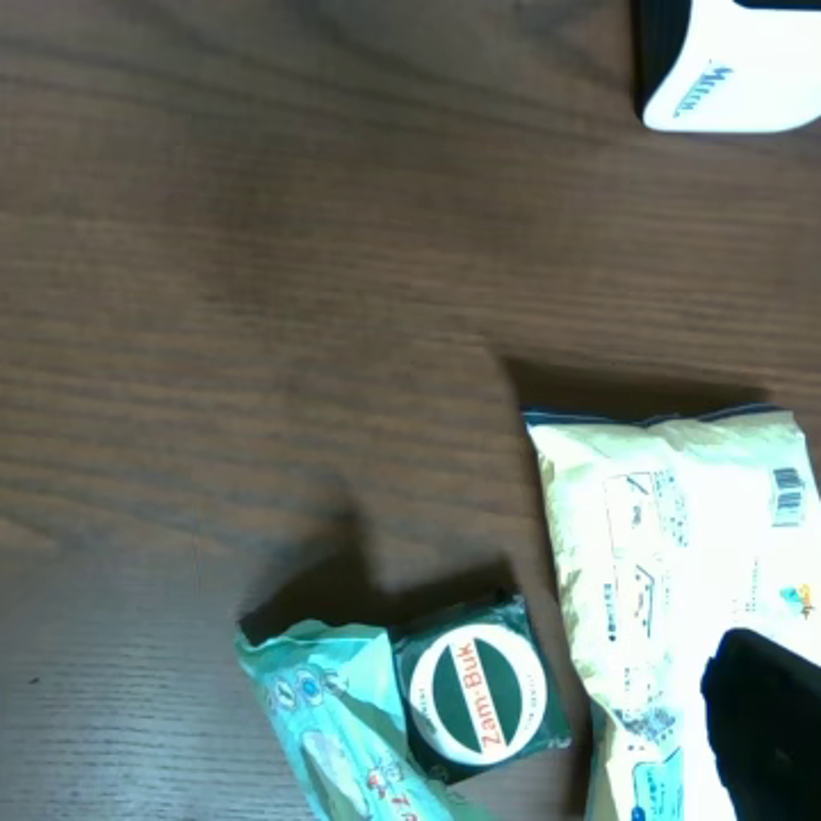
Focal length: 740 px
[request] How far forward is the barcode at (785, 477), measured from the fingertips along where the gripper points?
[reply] Roughly 18.2 centimeters.
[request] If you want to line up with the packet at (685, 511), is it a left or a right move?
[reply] Right.
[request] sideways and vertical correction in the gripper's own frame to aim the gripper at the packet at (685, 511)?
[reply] Right: 12.8 centimeters, down: 8.3 centimeters.
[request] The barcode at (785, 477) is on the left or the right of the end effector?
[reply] Right.
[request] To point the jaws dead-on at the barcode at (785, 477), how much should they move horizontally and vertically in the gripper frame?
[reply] Right: 17.7 centimeters, down: 8.1 centimeters.
